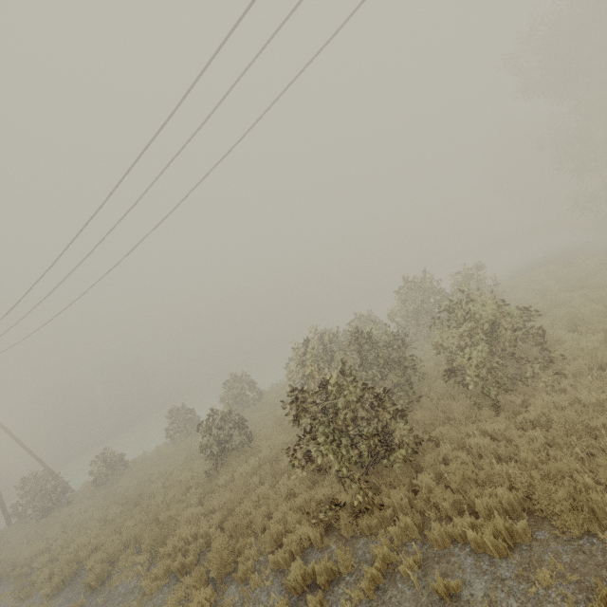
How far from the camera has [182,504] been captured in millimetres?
11164

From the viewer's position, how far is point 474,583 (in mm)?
4340

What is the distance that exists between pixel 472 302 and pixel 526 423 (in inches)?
127

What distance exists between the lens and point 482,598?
13.5ft

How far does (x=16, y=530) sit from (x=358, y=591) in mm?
25716

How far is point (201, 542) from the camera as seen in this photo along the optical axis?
827 cm

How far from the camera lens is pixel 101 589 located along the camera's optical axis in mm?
8727

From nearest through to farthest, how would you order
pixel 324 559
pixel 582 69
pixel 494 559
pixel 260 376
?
1. pixel 494 559
2. pixel 324 559
3. pixel 582 69
4. pixel 260 376

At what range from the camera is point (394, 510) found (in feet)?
21.2

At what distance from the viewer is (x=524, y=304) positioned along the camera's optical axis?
13.8 metres

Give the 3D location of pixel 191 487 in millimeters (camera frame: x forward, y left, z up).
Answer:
(13164, 4875, -7960)

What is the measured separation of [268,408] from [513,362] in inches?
508

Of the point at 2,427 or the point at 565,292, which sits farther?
the point at 2,427

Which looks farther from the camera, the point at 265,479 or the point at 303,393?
the point at 265,479

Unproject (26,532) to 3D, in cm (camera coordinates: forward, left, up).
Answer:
(1769, 1617, -1335)

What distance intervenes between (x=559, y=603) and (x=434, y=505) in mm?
2474

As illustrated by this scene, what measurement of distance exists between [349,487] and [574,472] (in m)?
4.61

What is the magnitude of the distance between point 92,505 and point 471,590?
19.6 m

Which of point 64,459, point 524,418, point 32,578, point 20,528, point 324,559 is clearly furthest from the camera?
point 64,459

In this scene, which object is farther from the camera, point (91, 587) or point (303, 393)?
point (91, 587)
